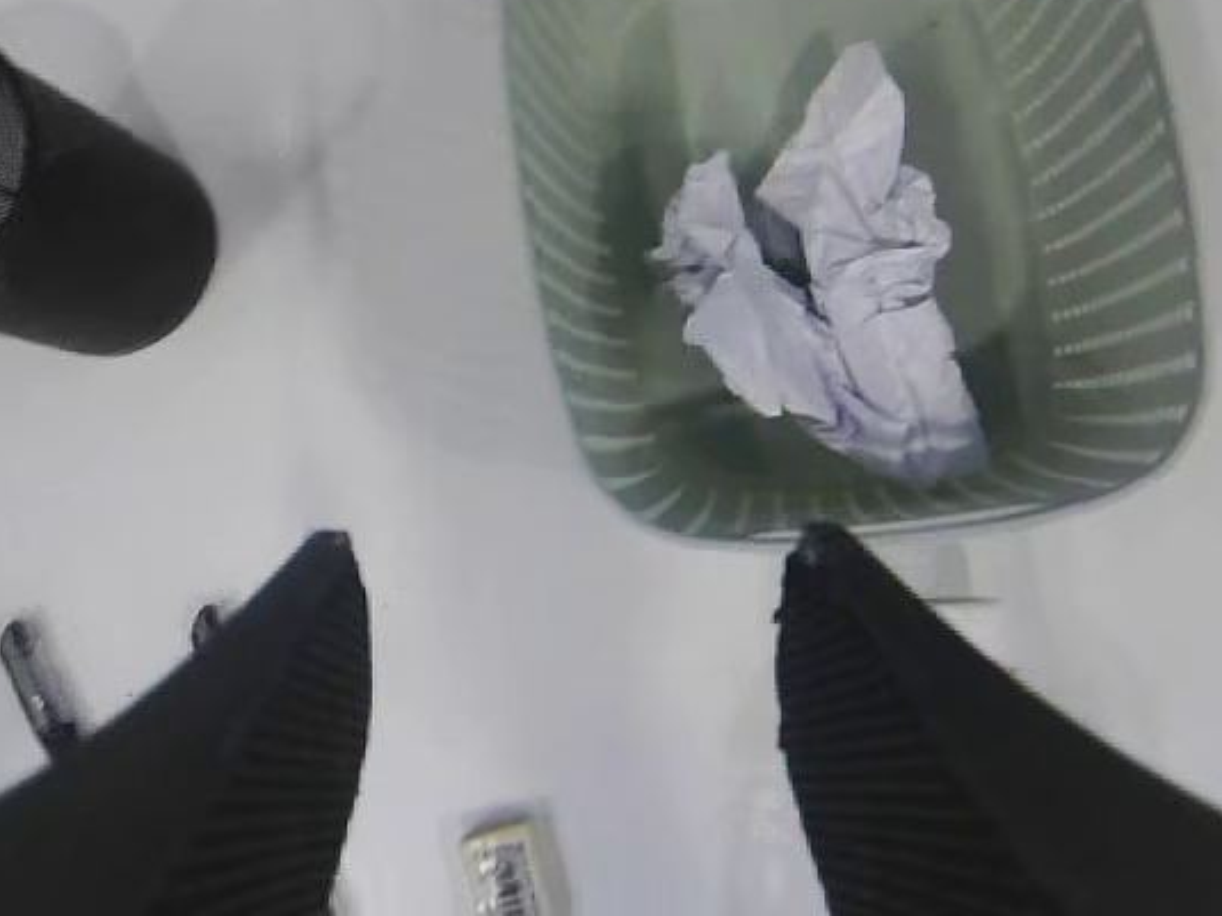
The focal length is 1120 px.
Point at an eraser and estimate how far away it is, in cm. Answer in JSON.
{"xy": [515, 869], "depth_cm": 33.5}
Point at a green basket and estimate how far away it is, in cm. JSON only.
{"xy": [583, 346], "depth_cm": 30.5}
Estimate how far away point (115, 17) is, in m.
0.42
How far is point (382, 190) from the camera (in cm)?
38.9
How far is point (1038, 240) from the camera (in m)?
0.34
